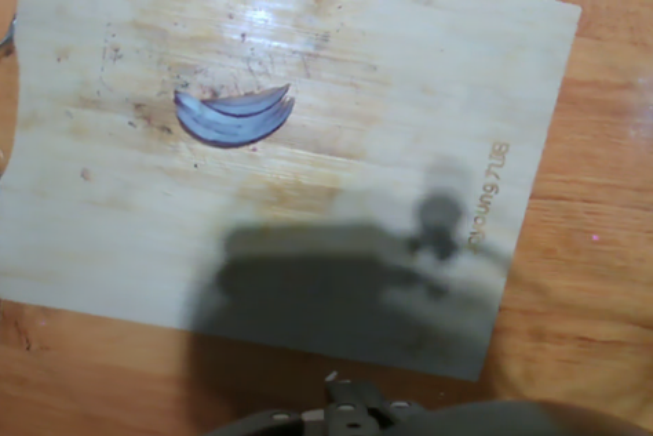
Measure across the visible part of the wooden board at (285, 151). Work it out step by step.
True size ≈ 32.2 cm
Edge pixels: (19, 105), (528, 193)
Size in the image = √((528 - 19)² + (193 - 105)²) = 517 px
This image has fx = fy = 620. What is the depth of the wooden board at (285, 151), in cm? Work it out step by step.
Depth = focal length · true size / size in the image = 620 · 32.2 / 517 = 38.6 cm
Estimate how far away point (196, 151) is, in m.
0.39
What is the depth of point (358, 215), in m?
0.40
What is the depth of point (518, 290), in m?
0.41
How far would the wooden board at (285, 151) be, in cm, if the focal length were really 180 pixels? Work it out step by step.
Depth = focal length · true size / size in the image = 180 · 32.2 / 517 = 11.2 cm
